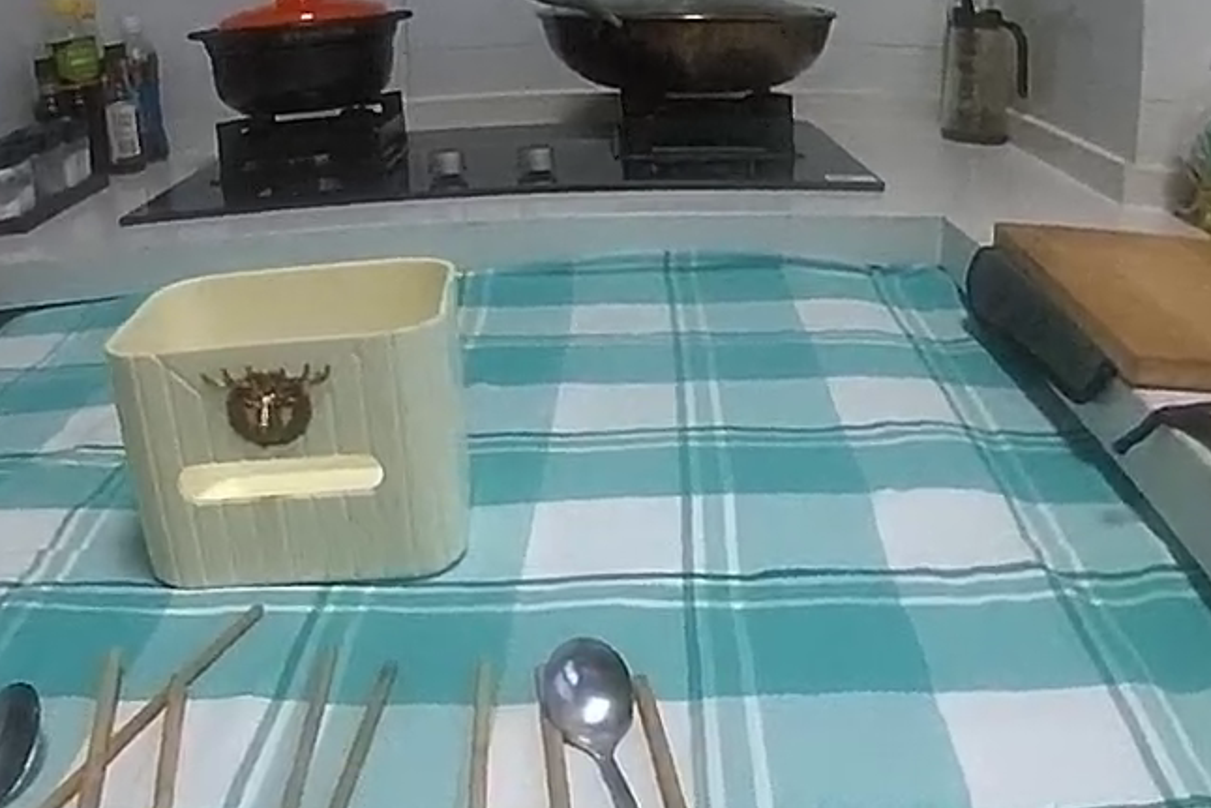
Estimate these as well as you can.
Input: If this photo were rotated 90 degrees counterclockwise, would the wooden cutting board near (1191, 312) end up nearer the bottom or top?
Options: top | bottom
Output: top
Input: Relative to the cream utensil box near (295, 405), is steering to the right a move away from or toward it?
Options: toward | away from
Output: away from
